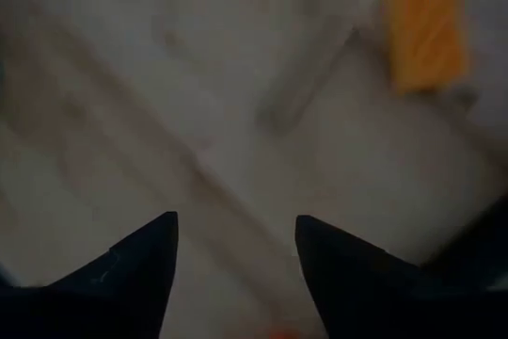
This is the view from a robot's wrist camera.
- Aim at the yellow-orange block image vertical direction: up
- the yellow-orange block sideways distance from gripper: 12 centimeters to the right
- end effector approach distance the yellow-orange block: 10 centimeters
